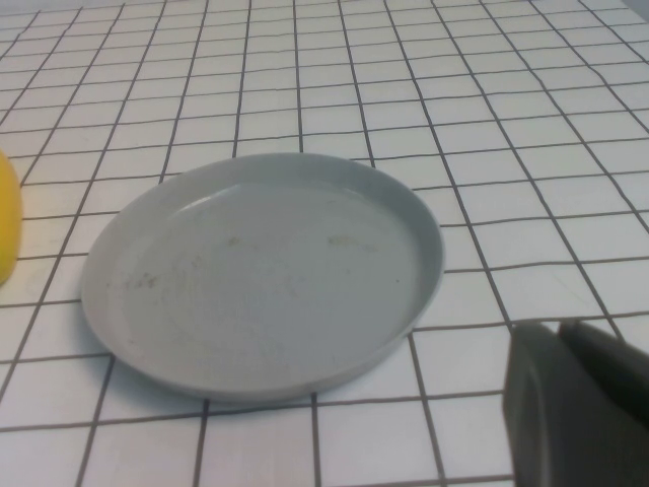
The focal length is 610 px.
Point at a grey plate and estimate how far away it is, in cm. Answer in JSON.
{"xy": [264, 273], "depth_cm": 33.6}
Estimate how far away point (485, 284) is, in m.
0.32
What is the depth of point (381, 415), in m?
0.26
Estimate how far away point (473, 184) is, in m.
0.39
